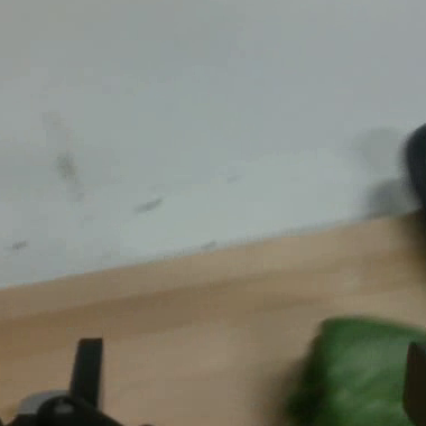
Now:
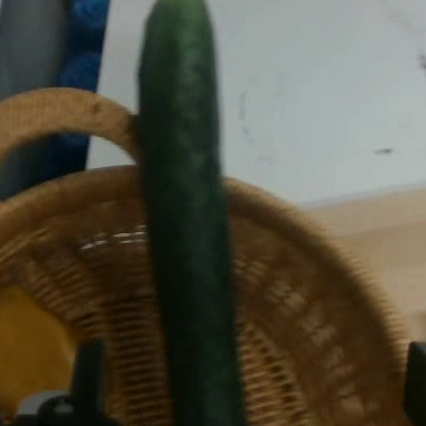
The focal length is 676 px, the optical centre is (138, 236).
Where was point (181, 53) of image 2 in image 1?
out of view
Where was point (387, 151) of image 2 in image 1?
[16, 247]
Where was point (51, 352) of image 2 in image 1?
out of view
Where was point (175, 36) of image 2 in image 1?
out of view
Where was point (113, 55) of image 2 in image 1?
out of view
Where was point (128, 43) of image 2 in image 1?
out of view
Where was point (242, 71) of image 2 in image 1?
out of view
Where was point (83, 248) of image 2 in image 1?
out of view
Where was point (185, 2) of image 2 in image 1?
out of view
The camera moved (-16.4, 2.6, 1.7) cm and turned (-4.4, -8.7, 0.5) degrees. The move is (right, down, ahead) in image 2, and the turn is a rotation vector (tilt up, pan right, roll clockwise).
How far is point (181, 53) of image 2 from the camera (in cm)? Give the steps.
Match in image 1: out of view, so can't triangulate
Depth ≈ 28.7 cm
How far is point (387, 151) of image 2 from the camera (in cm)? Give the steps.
Match in image 1: (16, 247)
Lens distortion: small
Corrected for the turn = (16, 247) rotated by (4.4, 8.7, -0.5) degrees = (120, 196)
Parallax in x = 120 - 387 = -267 px
Pixels from centre = 120 - 138 = -18 px
Depth = (focal length · move right - pixels from centre · move ahead) / parallax = (676 · (-16.4) - (-18) · 1.7) / (-267) = (-11086.4 - (-30.6)) / (-267) = -11055.8 / (-267) = 41.4 cm
